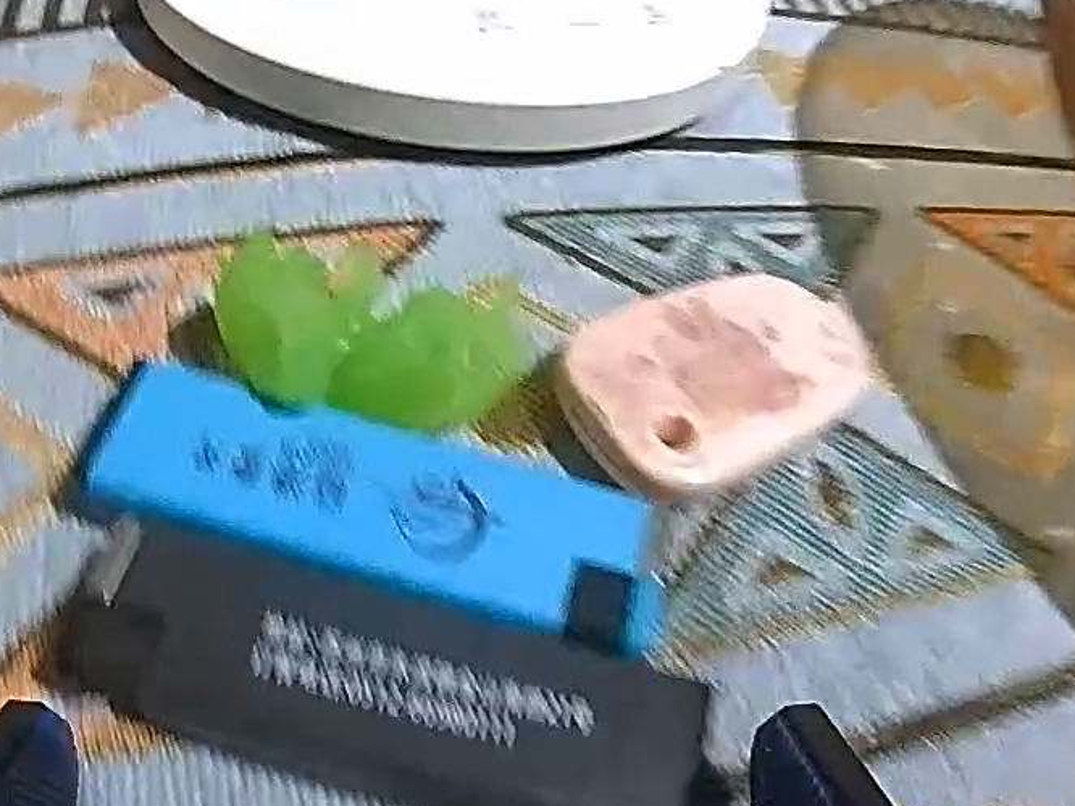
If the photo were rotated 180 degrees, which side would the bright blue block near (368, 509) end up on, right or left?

right

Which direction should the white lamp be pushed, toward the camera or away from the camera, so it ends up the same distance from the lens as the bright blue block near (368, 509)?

toward the camera

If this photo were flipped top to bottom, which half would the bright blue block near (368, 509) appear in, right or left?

left

